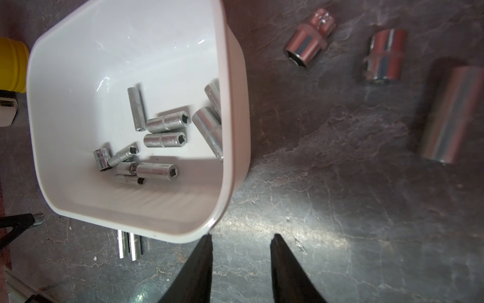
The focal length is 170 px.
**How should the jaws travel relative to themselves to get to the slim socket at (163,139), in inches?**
3.2 left, 0.6 up and 4.0 forward

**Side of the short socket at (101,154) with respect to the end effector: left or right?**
left

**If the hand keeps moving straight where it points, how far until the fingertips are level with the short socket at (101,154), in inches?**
5.4

